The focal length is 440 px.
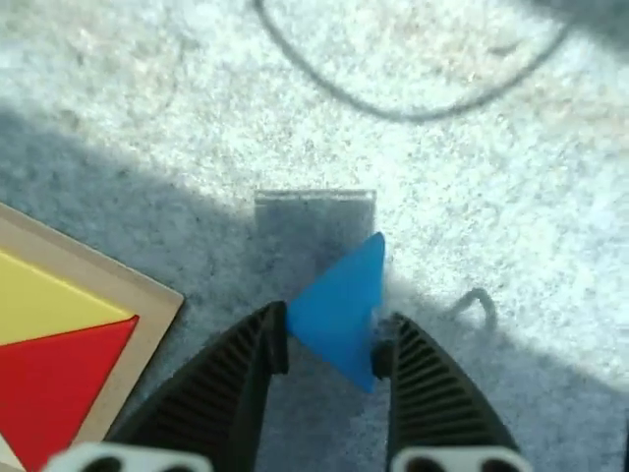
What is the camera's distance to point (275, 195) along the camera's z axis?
13.9 cm

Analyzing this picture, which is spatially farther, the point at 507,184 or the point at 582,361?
the point at 582,361

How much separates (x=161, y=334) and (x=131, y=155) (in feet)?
0.193

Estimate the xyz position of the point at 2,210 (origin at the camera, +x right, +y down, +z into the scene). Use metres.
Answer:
(-0.097, -0.008, 0.133)

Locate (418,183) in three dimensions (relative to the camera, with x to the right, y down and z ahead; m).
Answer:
(0.029, -0.016, 0.137)

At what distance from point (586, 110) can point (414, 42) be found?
54 millimetres

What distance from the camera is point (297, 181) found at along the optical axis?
13.7cm

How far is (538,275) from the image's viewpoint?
5.85 inches

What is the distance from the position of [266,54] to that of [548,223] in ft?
0.331

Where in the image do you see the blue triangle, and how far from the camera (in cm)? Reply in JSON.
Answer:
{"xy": [339, 300], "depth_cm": 12.2}

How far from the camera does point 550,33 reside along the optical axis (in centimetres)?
12.2

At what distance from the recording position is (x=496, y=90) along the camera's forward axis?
12.7 cm

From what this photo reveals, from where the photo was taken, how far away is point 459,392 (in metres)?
0.092

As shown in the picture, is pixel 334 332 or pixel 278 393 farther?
pixel 278 393

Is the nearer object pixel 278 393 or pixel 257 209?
pixel 257 209

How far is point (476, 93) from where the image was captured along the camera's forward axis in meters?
0.128

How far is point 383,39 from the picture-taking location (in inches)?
4.83

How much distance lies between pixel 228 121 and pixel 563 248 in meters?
0.114
